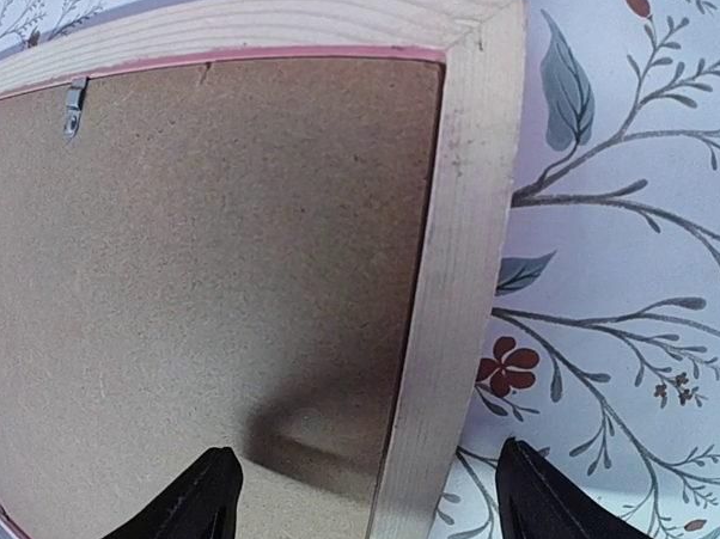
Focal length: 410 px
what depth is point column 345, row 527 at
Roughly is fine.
10 cm.

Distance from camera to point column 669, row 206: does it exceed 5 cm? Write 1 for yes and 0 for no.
1

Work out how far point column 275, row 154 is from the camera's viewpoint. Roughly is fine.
9 cm.

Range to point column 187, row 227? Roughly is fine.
10 cm.

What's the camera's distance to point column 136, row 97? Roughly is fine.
10 cm.

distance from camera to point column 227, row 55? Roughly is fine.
9 cm.

